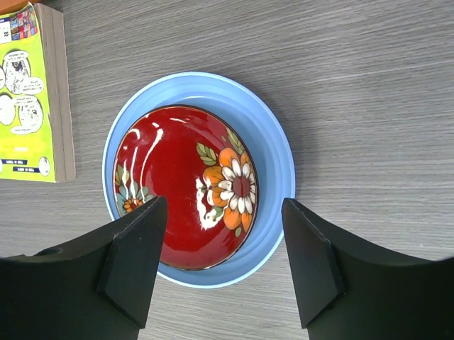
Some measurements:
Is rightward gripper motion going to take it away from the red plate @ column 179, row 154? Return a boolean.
True
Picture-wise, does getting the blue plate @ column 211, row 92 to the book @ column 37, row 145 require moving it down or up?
Down
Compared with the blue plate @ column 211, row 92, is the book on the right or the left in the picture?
Left
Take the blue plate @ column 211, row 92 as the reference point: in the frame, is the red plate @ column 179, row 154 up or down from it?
Down
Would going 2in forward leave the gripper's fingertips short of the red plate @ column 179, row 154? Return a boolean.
True
